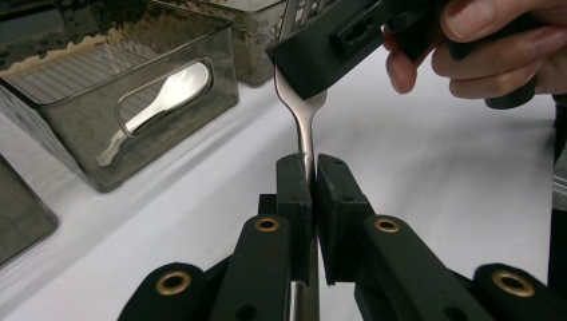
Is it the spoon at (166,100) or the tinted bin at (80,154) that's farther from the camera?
The spoon
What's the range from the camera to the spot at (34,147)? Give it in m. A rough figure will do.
Roughly 0.25 metres
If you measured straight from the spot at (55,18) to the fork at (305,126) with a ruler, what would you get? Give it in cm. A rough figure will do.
Roughly 40 centimetres
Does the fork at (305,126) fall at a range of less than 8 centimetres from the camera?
No
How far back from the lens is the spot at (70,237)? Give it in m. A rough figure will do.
Roughly 0.19 metres
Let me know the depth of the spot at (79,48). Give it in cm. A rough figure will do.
Roughly 37 centimetres
